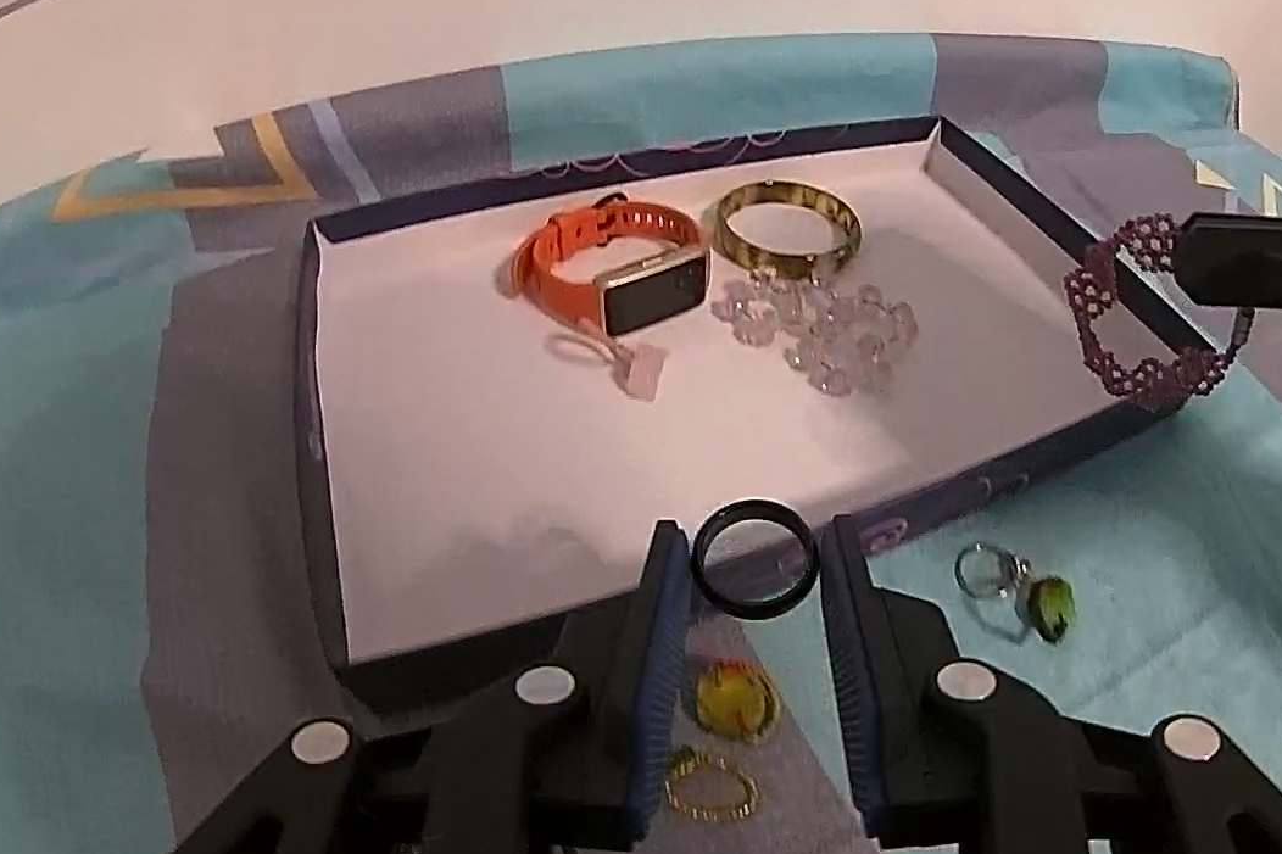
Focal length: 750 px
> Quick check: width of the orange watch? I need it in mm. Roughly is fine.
71 mm
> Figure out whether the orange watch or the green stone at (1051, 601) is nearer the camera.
the green stone
